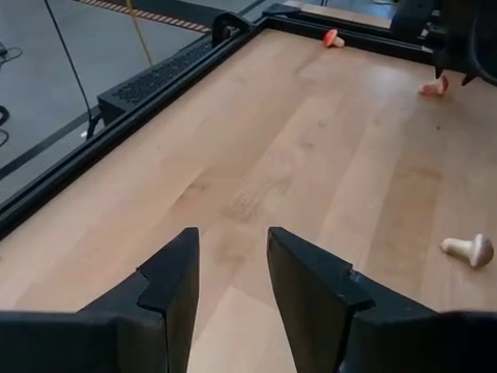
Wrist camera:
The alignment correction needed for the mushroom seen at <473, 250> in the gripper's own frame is 22.5 cm to the right and 9.3 cm down.
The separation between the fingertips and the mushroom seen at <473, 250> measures 29.1 cm.
